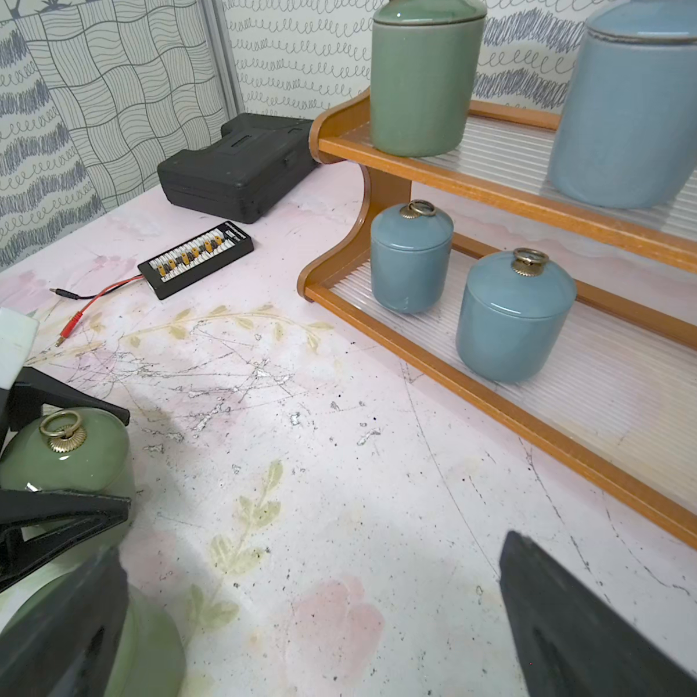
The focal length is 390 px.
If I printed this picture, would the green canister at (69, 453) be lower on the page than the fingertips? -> No.
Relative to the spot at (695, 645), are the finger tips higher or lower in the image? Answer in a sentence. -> The finger tips are higher in the image.
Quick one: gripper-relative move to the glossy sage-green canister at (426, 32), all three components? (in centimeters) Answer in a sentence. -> Go 7.4 centimetres to the right, 14.3 centimetres up and 25.4 centimetres forward.
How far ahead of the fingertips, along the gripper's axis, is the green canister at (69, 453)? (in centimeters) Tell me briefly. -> 12.9 centimetres along the approach axis.
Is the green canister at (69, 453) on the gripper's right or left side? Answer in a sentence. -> The answer is left.
